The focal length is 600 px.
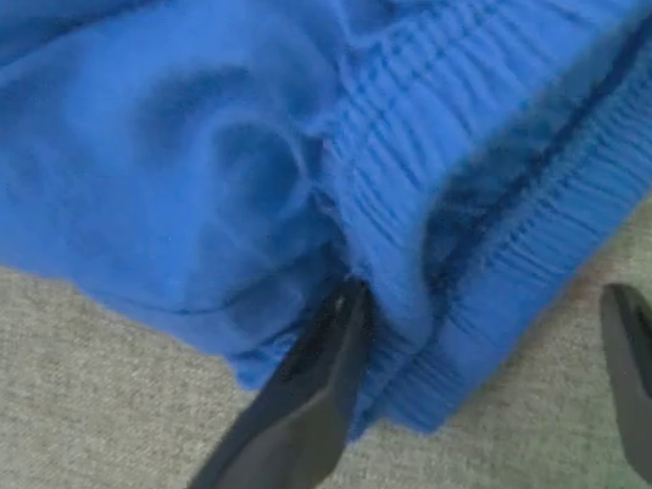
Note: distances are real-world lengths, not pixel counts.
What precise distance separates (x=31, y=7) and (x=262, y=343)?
2.52 inches

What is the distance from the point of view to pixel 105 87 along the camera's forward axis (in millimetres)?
103

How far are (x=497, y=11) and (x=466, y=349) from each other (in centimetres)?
5.3

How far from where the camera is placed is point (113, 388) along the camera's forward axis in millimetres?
135

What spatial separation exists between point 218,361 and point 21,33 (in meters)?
0.07

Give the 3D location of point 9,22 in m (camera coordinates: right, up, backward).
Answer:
(-0.049, 0.035, -0.108)

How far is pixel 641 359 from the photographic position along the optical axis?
0.256 feet

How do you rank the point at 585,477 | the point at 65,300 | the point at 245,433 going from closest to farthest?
1. the point at 245,433
2. the point at 585,477
3. the point at 65,300

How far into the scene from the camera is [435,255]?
0.10 meters

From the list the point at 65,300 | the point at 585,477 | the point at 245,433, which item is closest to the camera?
the point at 245,433

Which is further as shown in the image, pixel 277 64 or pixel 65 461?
pixel 65 461

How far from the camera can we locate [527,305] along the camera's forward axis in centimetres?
9.4

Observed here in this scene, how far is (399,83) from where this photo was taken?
8.3cm

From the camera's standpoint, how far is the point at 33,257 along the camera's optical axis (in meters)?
0.11

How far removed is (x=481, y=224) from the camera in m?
0.09

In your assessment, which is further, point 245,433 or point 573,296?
point 573,296

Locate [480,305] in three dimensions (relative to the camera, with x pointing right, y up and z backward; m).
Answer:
(0.024, -0.010, -0.095)

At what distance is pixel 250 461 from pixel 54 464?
8.4 cm

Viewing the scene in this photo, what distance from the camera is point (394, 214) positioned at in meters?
0.09

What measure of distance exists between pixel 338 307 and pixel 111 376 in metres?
0.06

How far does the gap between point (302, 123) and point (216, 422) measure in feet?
0.21

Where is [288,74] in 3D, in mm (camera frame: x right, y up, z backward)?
(-5, 25, -92)

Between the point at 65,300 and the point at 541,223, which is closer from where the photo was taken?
the point at 541,223
